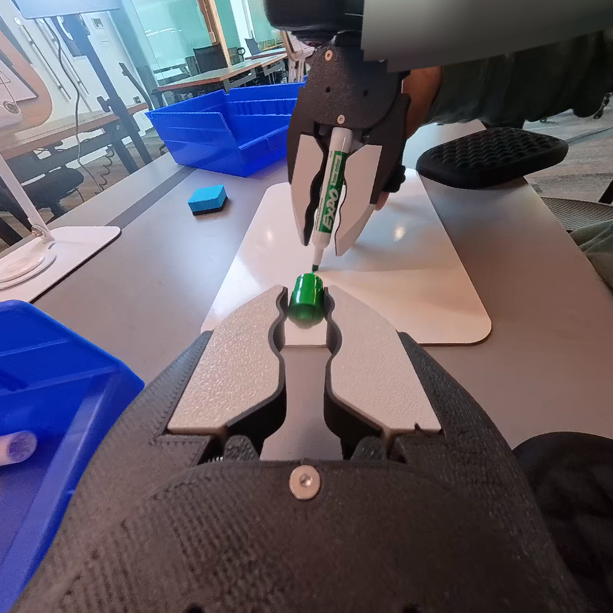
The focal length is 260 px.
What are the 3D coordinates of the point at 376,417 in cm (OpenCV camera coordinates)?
(1.8, 2.9, 6.6)

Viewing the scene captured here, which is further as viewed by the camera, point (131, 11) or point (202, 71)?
point (131, 11)

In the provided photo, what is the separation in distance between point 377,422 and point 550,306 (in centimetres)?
20.9

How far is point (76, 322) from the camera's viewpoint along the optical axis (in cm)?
26.3

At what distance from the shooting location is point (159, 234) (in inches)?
14.63

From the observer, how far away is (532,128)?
2.32m

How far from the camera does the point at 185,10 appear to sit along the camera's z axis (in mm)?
4487

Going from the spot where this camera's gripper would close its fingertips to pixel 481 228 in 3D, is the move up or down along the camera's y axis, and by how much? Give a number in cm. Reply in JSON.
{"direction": "up", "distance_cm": 7.2}

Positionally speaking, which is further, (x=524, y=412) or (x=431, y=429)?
(x=524, y=412)

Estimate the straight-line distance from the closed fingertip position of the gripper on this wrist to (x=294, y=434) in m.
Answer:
0.09

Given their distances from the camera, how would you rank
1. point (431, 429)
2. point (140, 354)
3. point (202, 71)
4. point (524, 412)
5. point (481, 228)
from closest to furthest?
point (431, 429)
point (524, 412)
point (140, 354)
point (481, 228)
point (202, 71)

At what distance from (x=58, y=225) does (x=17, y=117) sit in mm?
215

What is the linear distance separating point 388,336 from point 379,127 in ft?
0.57

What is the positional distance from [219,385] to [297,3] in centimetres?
17.0

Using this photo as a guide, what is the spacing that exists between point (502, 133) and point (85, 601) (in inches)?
21.88

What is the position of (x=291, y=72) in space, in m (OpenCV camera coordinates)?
(-0.054, -0.864, 0.949)

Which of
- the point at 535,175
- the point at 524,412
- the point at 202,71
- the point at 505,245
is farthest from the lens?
the point at 202,71

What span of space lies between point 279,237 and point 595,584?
31.9cm

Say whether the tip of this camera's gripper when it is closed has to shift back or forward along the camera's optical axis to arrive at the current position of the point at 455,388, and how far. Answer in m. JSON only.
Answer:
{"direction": "back", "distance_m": 0.071}

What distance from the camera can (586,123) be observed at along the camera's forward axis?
225.5 cm

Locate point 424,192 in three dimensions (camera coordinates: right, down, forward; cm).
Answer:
(15.4, -14.9, 33.6)

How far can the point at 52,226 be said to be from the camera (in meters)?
0.46

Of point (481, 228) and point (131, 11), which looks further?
point (131, 11)

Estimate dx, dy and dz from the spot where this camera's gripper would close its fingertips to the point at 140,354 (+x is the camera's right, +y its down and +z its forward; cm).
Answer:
(-14.2, 5.0, 7.5)

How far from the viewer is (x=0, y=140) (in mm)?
1389

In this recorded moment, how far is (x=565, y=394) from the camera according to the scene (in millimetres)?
149

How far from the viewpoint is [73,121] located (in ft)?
5.36
